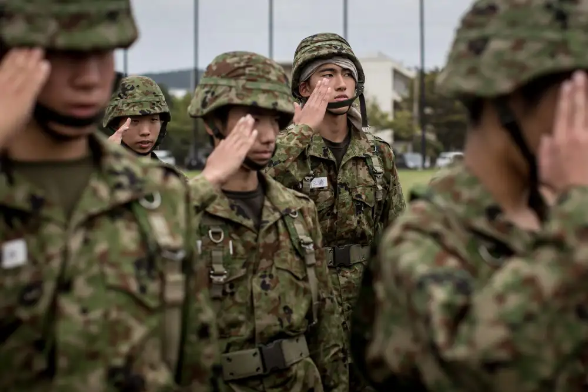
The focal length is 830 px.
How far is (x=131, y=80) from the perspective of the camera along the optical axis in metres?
7.16

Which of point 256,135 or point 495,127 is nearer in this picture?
point 495,127

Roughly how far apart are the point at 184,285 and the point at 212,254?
1.30m

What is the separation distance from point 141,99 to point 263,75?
2.82 meters

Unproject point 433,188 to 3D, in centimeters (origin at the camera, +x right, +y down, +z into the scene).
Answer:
(44, -2, 264)

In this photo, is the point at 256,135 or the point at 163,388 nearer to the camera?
the point at 163,388

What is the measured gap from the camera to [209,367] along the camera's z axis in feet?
9.32

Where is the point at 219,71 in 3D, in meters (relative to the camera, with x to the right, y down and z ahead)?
(-0.38, -0.64, 4.28)

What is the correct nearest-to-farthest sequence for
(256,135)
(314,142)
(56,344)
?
(56,344)
(256,135)
(314,142)

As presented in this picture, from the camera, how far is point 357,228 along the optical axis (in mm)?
6211

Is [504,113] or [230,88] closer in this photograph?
[504,113]

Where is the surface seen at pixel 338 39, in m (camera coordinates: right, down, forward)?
(0.36, -1.25, 6.64)

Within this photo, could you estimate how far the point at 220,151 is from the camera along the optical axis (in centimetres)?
386

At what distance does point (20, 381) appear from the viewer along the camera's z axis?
248 cm

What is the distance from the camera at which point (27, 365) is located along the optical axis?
8.14 feet

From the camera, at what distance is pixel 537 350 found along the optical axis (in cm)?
221

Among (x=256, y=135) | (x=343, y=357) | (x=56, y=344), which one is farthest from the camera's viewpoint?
(x=343, y=357)

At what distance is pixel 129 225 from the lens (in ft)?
8.66

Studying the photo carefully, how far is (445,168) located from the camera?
2805 millimetres

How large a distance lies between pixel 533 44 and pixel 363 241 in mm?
3936

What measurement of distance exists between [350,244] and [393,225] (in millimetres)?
3606

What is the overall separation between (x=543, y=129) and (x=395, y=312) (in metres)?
0.70

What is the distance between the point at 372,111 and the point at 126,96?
5160cm
